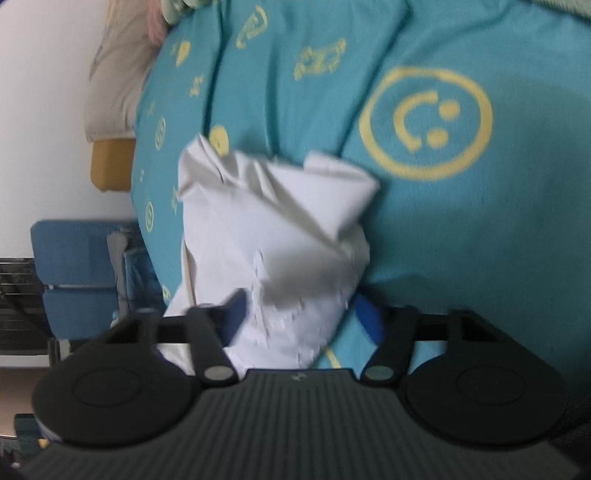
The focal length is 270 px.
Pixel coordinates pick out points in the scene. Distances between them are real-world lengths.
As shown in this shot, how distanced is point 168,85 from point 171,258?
42.3cm

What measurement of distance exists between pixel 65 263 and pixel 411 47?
5.032 ft

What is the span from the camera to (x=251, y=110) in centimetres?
26.5

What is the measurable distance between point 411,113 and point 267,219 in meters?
0.101

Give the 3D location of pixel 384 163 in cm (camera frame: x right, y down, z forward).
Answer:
(4.8, -3.6, 14.8)

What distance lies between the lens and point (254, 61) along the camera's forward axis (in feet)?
0.928

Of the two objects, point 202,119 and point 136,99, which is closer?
point 202,119

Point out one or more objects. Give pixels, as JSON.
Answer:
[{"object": "white garment", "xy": [273, 236]}]

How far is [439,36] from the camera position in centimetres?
13.0

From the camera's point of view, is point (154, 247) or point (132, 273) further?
point (132, 273)

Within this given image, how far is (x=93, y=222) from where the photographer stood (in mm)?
1062

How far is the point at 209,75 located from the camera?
1.194 feet

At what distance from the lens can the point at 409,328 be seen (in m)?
0.075

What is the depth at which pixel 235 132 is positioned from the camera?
0.936 feet

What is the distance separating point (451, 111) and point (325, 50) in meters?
0.132

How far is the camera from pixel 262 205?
15.0 cm

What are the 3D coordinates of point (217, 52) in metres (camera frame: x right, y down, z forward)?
(-0.131, -0.276, 0.359)

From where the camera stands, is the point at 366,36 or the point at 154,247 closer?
the point at 366,36
